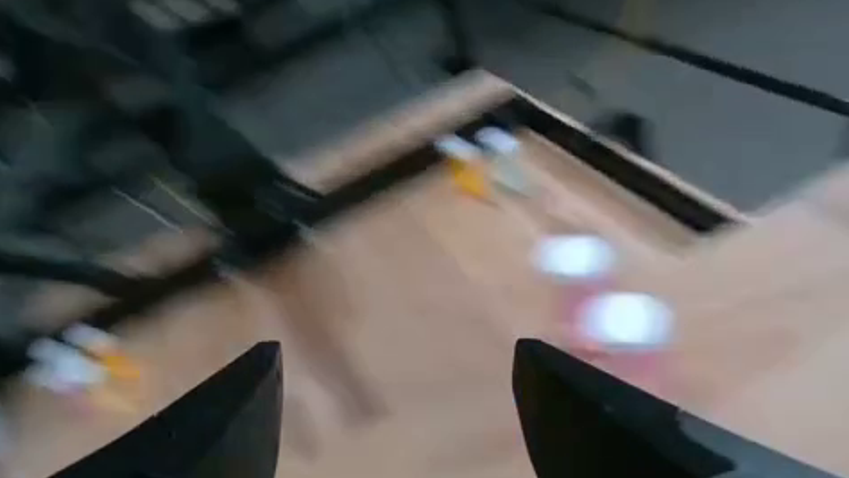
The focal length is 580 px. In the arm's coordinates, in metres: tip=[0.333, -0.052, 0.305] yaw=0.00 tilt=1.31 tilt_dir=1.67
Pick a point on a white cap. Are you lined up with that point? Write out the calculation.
White cap: at (624, 317)
Spot straight below the gripper: below the picture
Error right in the picture ≈ 0.065 m
Error up in the picture ≈ 0.094 m
Picture right, in the arm's axes = (cos(yaw), sin(yaw)) = (cos(0.00), sin(0.00)) = (1.000, 0.000)
Picture up, in the arm's axes = (-sin(yaw), cos(yaw)) = (0.000, 1.000)
Move = error right * picture right + error up * picture up = 0.065 * (1.000, 0.000) + 0.094 * (0.000, 1.000) = (0.065, 0.094) m
Goal = tip + move = (0.333, -0.052) + (0.065, 0.094) = (0.398, 0.042) m
Distance to move = sqrt(0.065^2 + 0.094^2) = 0.114 m
Lined up (within 0.02 m)? 0.114 >= 0.02, so no
